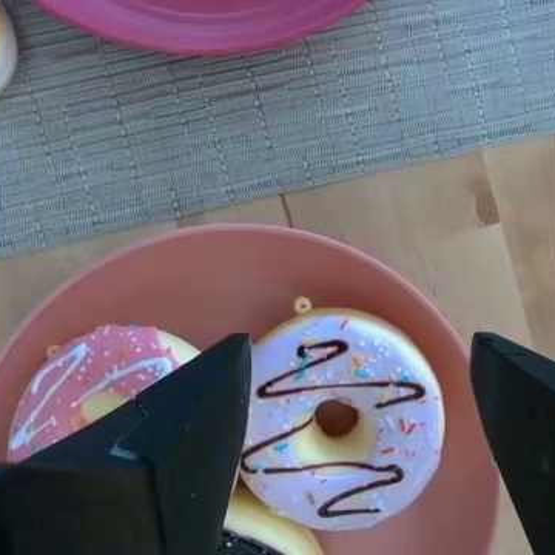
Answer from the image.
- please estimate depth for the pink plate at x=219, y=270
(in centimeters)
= 19.3
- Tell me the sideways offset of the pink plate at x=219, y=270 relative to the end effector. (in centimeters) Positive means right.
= -5.0
